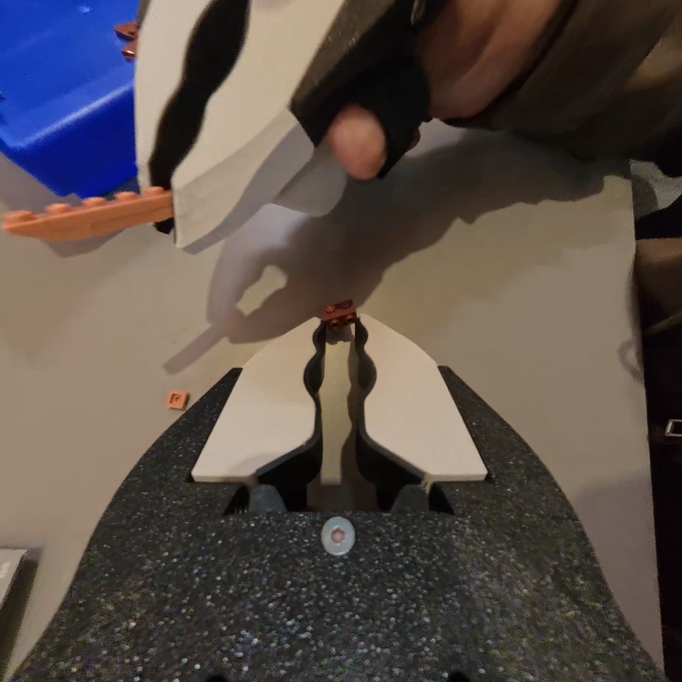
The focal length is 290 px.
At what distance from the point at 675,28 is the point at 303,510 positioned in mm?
292

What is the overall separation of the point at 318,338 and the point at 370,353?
1.10 inches

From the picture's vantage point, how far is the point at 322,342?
123mm

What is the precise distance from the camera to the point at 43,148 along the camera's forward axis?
0.120 metres

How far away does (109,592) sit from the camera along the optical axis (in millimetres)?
46

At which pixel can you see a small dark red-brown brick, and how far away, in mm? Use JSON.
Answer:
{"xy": [340, 314], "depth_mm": 143}

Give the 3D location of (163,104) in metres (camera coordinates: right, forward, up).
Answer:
(-0.053, 0.085, 0.071)

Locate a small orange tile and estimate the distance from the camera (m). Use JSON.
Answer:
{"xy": [178, 400], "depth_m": 0.143}

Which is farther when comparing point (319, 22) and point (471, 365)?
point (471, 365)

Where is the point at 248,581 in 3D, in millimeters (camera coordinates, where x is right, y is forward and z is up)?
(-14, 44, -37)

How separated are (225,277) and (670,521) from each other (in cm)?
27.7

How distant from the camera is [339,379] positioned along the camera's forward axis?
157 mm

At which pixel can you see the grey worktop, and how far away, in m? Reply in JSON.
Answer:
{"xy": [92, 332], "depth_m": 0.149}

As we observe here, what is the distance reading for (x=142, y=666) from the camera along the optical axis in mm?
37

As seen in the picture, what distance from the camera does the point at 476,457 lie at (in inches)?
2.63

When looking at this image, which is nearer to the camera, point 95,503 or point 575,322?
point 95,503

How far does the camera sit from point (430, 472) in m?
0.063

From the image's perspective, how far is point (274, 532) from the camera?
0.050m

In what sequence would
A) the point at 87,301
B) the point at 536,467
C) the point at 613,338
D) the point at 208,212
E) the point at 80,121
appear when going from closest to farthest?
1. the point at 536,467
2. the point at 208,212
3. the point at 80,121
4. the point at 87,301
5. the point at 613,338

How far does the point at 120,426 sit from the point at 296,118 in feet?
0.500
